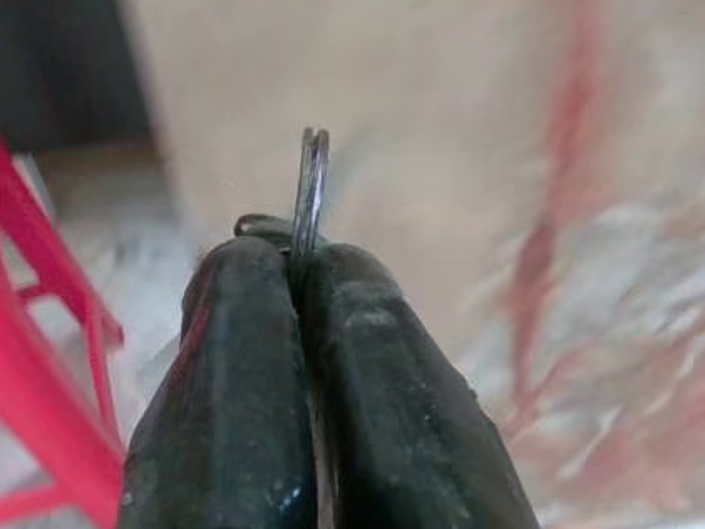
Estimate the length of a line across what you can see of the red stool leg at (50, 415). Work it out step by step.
Actual span ≈ 7.2 cm
Endpoints: (21, 438), (81, 393)
Span in the image = √((81 − 21)² + (438 − 393)²) = 75 px
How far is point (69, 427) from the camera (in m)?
0.627
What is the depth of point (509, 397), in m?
0.325
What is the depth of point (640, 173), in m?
0.242
